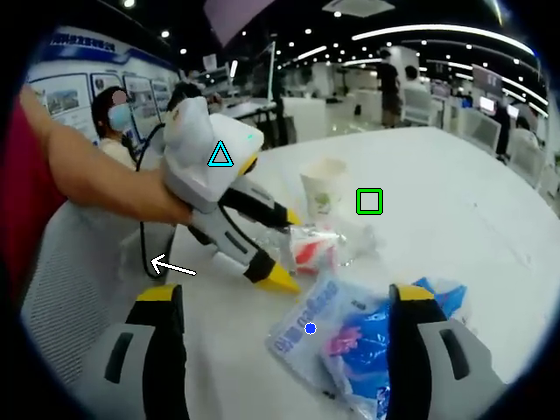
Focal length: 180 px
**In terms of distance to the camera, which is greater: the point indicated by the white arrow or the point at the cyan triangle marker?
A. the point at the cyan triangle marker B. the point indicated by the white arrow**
B

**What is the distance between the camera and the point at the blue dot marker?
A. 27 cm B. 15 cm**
B

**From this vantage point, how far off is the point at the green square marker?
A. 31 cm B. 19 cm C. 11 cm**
A

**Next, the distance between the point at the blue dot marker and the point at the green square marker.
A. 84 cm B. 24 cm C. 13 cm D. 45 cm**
B

